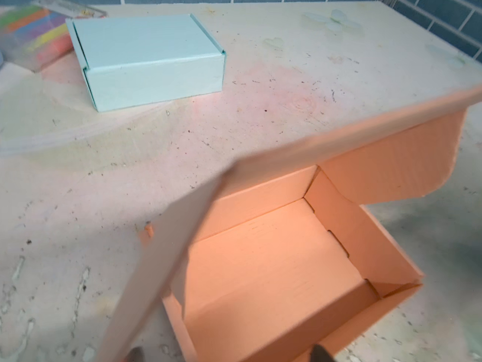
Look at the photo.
Which direction of camera yaw, left or right, would take the lid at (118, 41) farther from the middle of the image?

Right.

Cropping away the half of the image without the lid, which half would be kept, left or right?

Left.

